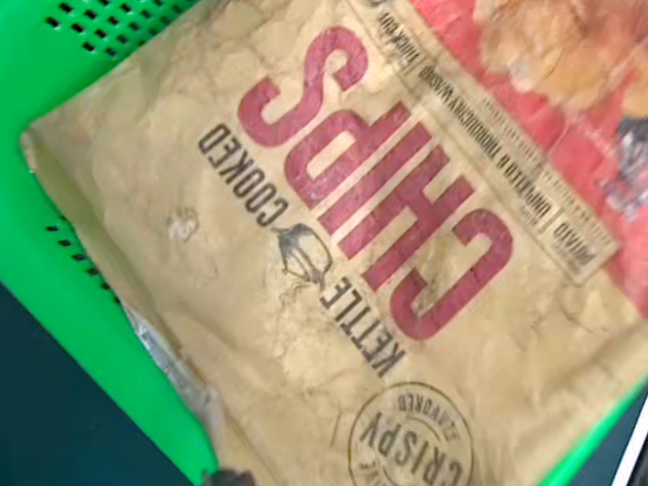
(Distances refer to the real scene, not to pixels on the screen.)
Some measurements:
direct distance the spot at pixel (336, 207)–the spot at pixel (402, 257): 0.030 metres
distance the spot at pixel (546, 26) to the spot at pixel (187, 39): 0.136 metres
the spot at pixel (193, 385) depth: 0.252 metres
